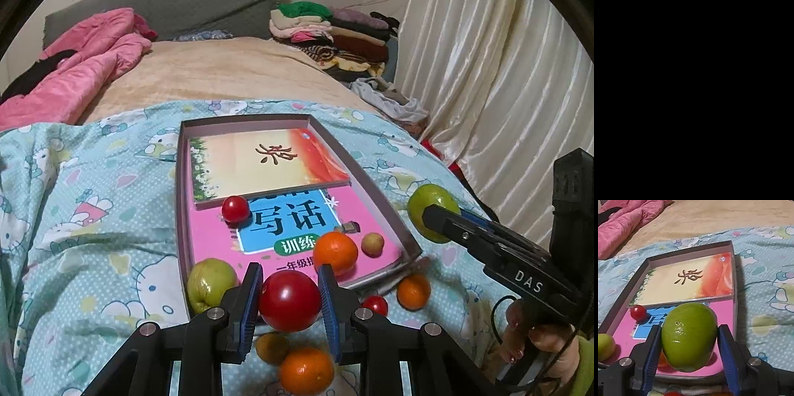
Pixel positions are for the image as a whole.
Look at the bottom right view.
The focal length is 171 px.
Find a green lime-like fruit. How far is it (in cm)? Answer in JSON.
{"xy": [689, 336], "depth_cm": 10.1}
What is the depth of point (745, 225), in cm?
51.1
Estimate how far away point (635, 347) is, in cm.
9.1
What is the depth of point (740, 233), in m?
0.435
